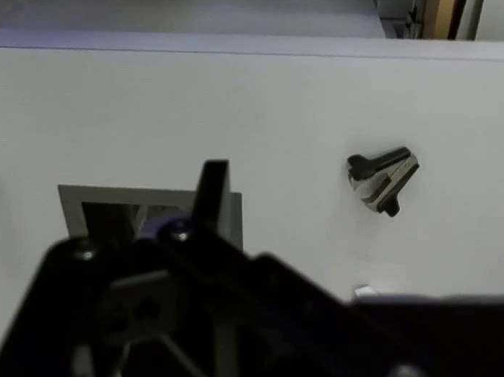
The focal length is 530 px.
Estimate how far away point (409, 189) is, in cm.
45.2
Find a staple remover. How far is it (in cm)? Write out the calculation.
Location: (383, 180)
Edges: (346, 159), (403, 186)
Apparent span = sqrt((403 - 346)^2 + (186 - 159)^2) = 63 px
Physical span ≈ 4.9 cm
Depth = focal length * physical span / apparent span = 530 * 4.9 / 63 = 41.2 cm
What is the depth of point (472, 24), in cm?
44.4
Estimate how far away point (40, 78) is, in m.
0.41
